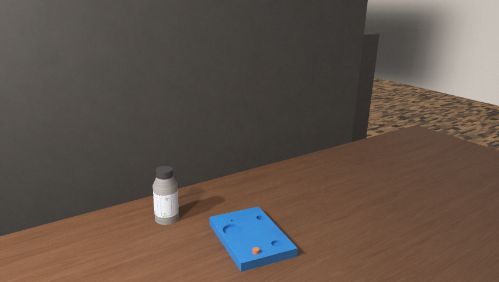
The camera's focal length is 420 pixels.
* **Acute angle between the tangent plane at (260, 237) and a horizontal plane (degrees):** 0 degrees
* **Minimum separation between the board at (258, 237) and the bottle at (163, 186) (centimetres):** 6.2 cm
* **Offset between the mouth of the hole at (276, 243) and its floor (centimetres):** 0.5 cm
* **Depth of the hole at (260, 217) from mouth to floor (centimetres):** 0.8 cm
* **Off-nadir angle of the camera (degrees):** 69 degrees
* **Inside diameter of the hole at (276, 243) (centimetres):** 1.9 cm
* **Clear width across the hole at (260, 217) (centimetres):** 1.6 cm
